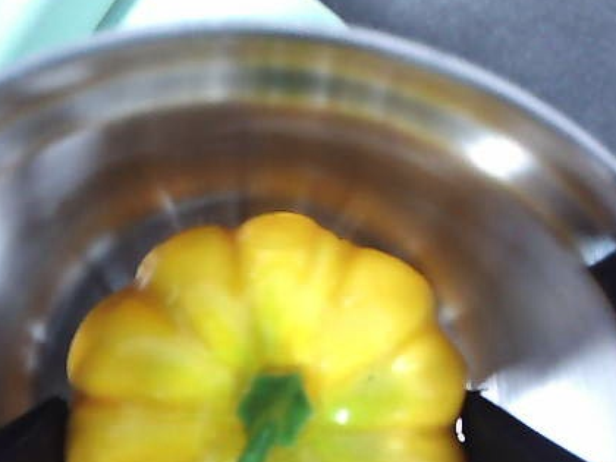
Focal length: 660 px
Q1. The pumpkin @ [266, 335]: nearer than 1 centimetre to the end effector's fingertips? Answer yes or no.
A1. No

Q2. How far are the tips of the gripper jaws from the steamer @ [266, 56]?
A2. I'd put it at 0.065 metres.

